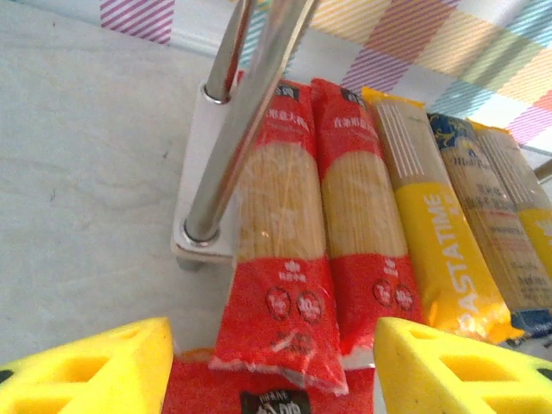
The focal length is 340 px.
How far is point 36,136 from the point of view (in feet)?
1.07

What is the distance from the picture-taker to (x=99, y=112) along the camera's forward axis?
0.37 m

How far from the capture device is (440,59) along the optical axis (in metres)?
0.51

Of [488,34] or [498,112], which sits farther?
[498,112]

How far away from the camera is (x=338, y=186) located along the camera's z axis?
308 millimetres

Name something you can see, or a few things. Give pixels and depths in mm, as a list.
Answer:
- red bag (269,399): 205 mm
- dark blue pack (486,220): 357 mm
- yellow pack (435,234): 308 mm

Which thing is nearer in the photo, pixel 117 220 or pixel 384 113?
pixel 117 220

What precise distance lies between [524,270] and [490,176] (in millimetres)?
120

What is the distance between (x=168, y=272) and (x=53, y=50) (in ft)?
0.98

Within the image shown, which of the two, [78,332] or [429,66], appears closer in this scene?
[78,332]

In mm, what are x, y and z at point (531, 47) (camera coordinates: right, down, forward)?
(389, -240, 500)

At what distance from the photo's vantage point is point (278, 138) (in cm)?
29.8

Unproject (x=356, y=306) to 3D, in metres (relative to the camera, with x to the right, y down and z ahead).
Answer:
(0.063, 0.073, 0.249)

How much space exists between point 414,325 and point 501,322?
0.27m

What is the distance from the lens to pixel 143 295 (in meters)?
0.29

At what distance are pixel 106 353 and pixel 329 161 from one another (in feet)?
0.92

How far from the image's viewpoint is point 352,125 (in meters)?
0.35

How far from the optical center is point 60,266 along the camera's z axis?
27.7 centimetres
